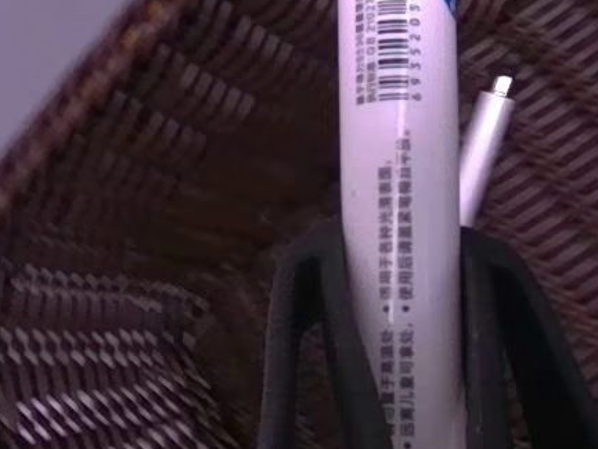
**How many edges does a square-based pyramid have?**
A square-based pyramid has eight edges.

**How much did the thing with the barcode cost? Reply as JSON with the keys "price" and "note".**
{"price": null, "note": "The photo doesn't show what it cost, so I can't tell."}

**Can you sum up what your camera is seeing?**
Two black gripper fingers are on either side of a white, pen-like object printed with Chinese text and a barcode, with a slim silvery stick behind it and brown wickerwork all around.

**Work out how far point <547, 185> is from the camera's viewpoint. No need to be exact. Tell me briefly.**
Point <547, 185> sits about 27cm away.

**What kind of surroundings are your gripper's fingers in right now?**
They are inside a dark brown woven basket.

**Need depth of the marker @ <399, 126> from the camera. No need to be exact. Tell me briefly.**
About 11cm from the camera.

